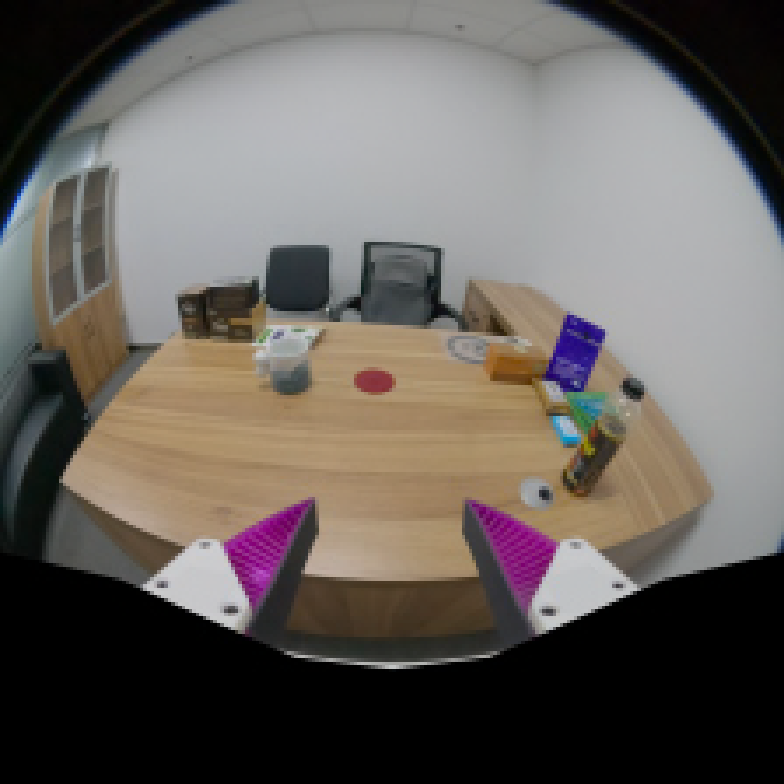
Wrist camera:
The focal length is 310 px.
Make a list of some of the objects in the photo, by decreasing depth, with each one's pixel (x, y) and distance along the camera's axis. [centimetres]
- black mesh office chair: [295, 278], 161.8 cm
- wooden cabinet: [477, 313], 146.3 cm
- black mesh office chair: [400, 285], 143.8 cm
- dark brown box: [239, 327], 75.1 cm
- dark brown box: [190, 302], 70.6 cm
- orange box: [505, 362], 70.1 cm
- dark brown box: [225, 295], 70.0 cm
- blue and white packet: [579, 348], 68.0 cm
- red round coaster: [376, 383], 67.6 cm
- green packet: [586, 407], 63.0 cm
- blue and white packet: [565, 428], 57.5 cm
- clear plastic cup: [285, 362], 56.5 cm
- brown drink bottle: [621, 411], 36.1 cm

